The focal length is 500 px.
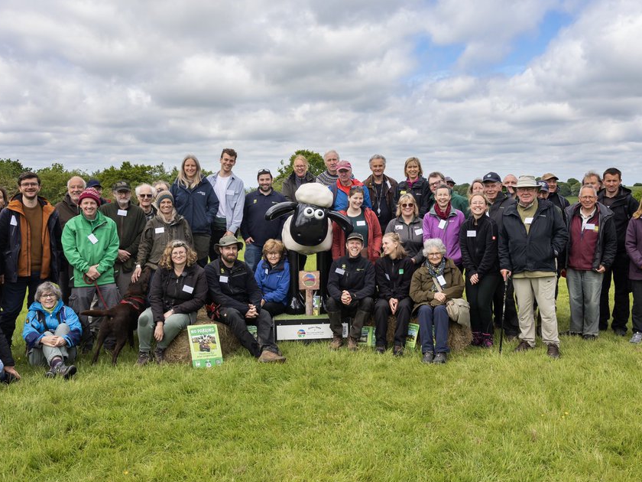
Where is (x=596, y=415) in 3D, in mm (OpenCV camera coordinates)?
(2201, 1395, 4064)

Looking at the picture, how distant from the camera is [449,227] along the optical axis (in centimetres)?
647

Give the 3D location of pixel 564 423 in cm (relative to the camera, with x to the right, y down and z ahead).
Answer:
(188, 140, 392)

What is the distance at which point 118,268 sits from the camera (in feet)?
20.6

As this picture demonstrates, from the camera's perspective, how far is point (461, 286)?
237 inches

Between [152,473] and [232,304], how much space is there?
2660 millimetres

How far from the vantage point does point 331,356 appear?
5.57 m

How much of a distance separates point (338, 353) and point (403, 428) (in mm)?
1834

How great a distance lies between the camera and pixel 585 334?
6413mm

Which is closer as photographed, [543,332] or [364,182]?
[543,332]

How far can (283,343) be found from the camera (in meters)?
6.18

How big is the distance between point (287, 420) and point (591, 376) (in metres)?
3.01

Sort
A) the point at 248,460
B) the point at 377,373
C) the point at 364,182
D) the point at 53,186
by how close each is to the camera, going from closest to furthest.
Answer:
the point at 248,460, the point at 377,373, the point at 364,182, the point at 53,186

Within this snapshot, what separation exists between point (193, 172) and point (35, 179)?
6.26 feet

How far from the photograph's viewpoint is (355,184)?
720 centimetres

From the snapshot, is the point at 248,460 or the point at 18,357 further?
the point at 18,357

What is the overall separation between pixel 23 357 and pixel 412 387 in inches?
171

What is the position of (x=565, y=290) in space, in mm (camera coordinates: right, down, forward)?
(5373, 1081, 11099)

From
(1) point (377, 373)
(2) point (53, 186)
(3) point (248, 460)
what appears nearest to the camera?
(3) point (248, 460)

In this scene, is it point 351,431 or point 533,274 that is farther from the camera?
point 533,274

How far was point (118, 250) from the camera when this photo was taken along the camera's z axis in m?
6.04

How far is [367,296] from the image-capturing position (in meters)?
6.07

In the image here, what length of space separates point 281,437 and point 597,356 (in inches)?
148
